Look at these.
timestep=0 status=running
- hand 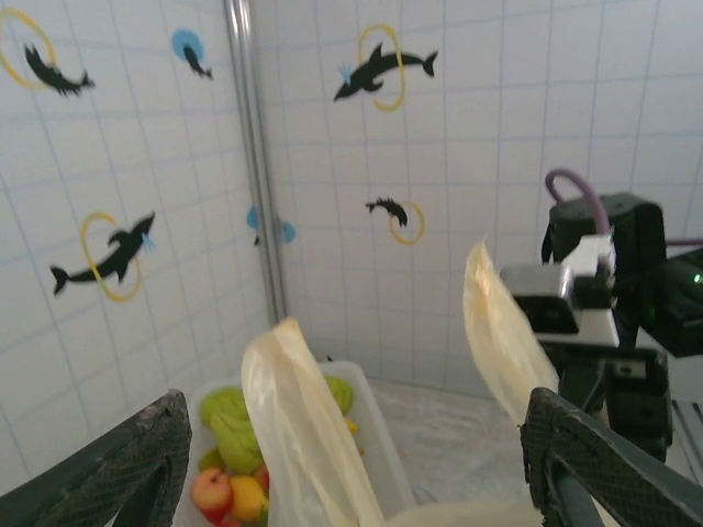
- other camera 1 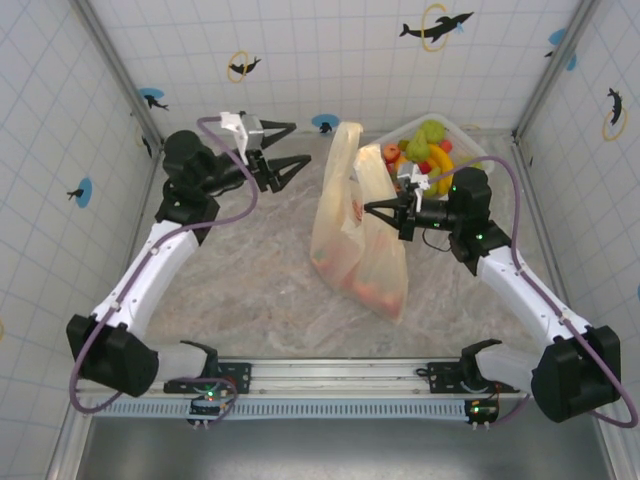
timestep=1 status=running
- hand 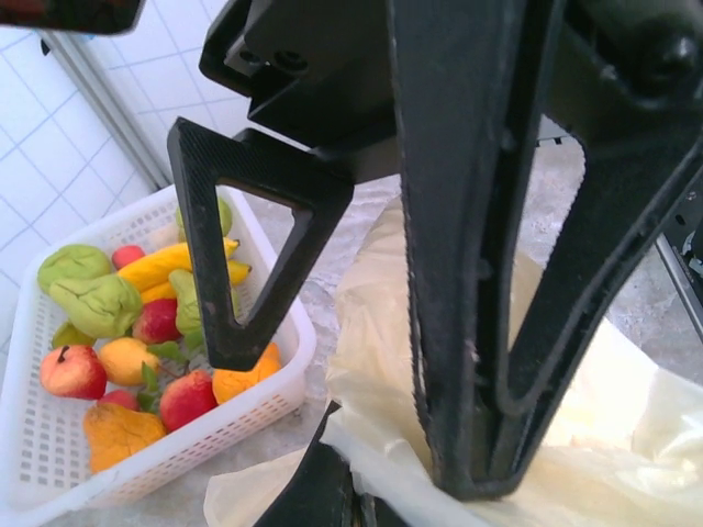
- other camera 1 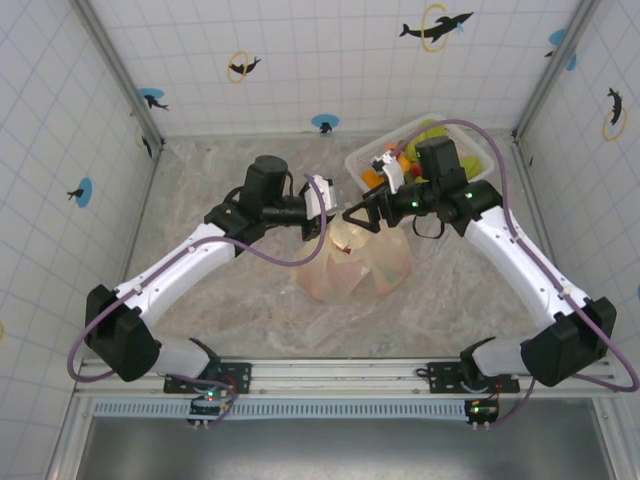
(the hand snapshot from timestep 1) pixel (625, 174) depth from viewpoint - 0.069 m.
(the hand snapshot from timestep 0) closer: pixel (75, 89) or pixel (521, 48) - Pixel (75, 89).
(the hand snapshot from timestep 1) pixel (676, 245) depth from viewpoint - 0.426 m.
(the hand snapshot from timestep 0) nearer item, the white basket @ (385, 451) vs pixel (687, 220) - The white basket @ (385, 451).
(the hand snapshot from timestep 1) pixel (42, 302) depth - 0.471 m.
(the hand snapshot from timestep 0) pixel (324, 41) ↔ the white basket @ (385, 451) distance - 0.650 m.
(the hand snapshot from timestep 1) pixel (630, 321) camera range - 0.391 m.
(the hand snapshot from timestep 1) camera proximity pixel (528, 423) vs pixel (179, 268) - Pixel (528, 423).
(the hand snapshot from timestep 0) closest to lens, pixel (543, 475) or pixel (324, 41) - Pixel (543, 475).
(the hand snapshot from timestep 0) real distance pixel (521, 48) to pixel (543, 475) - 0.691 m.
